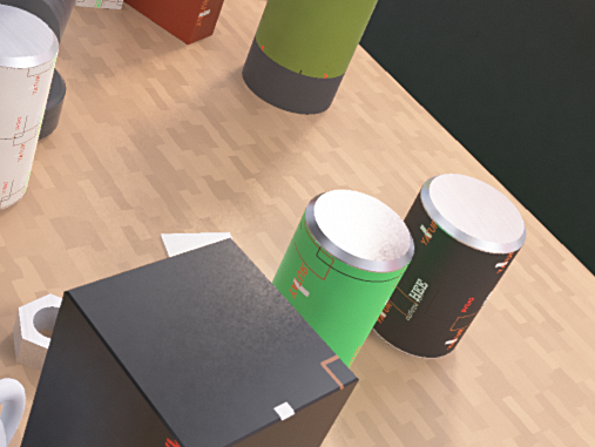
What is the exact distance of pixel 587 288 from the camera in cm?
78.7

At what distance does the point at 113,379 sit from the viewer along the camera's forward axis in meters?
0.29

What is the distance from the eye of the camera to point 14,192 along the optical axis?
0.61 metres

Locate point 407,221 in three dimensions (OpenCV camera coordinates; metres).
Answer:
(0.072, -0.002, 0.621)

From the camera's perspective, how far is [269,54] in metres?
0.81

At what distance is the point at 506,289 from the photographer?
74.8 centimetres

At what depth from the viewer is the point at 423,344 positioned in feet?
2.10

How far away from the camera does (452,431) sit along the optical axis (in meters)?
0.61

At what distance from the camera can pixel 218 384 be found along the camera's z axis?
293 mm

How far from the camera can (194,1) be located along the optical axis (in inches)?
32.84
